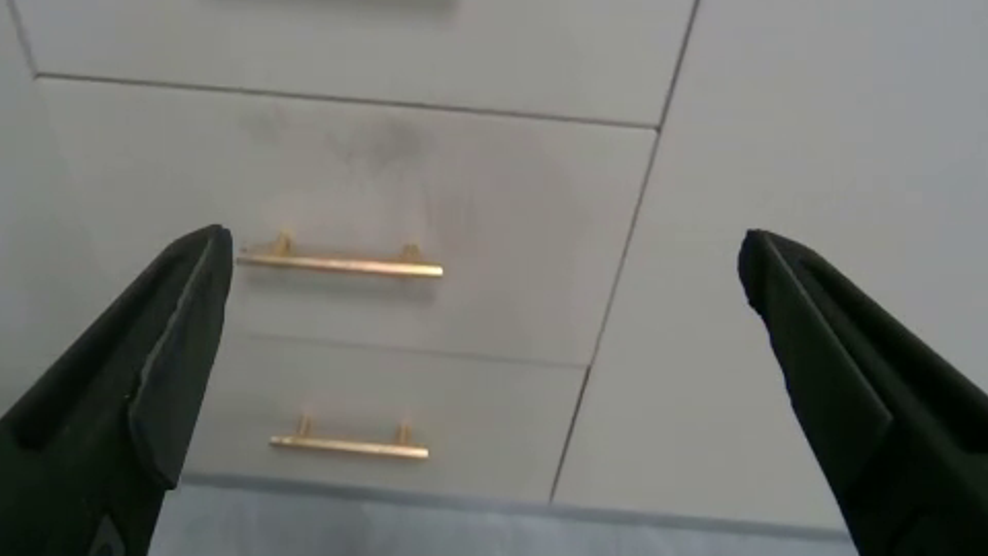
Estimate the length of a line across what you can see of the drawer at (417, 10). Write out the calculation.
True size ≈ 39.7 cm
Opposite edges: (19, 10), (688, 10)
Size in pixels = 688 − 19 = 669 px
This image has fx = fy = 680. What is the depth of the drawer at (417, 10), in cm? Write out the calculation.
Distance = focal length × true size / size in pixels = 680 × 39.7 / 669 = 40.4 cm
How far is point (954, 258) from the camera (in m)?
0.513
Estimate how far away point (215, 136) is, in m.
0.458
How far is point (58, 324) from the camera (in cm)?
60.0
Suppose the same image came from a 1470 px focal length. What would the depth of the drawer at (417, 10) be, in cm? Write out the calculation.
Distance = focal length × true size / size in pixels = 1470 × 39.7 / 669 = 87.2 cm
